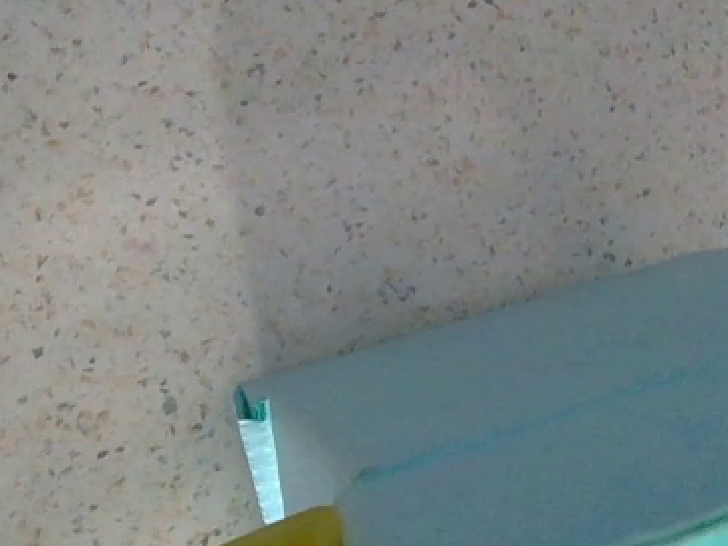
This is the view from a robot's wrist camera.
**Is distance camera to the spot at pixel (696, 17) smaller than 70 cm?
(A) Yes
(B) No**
(A) Yes

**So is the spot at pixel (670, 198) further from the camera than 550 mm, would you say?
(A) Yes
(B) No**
(B) No

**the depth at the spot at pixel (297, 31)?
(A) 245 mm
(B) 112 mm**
(A) 245 mm

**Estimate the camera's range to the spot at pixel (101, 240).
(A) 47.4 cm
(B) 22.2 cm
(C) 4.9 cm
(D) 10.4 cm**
(B) 22.2 cm

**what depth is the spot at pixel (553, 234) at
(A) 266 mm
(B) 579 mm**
(A) 266 mm

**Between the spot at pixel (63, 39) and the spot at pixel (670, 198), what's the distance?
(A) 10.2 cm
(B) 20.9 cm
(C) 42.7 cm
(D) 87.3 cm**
(B) 20.9 cm

